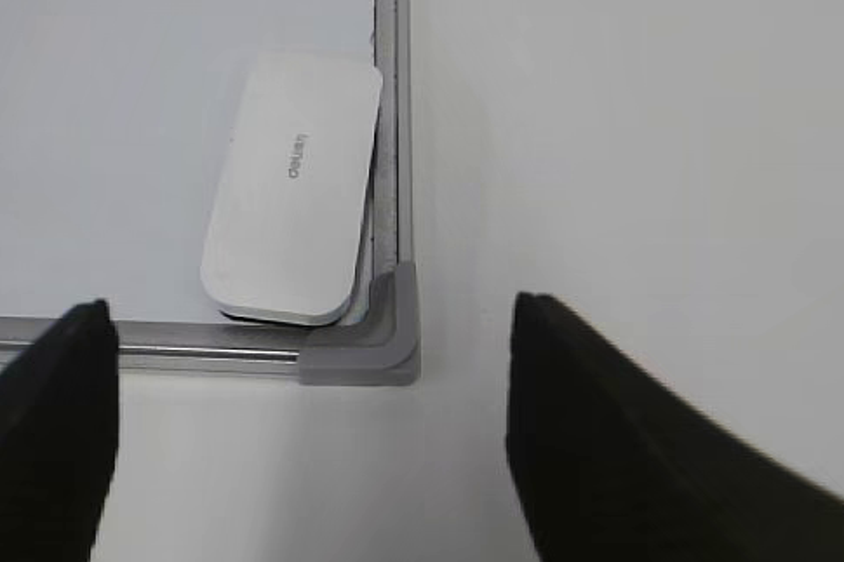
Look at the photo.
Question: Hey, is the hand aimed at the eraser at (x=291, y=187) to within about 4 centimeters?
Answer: Nope.

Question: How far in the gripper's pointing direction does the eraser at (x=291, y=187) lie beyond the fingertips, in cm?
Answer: 23.0 centimeters.

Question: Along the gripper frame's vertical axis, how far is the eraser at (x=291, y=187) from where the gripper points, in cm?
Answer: Down by 8.1 centimeters.

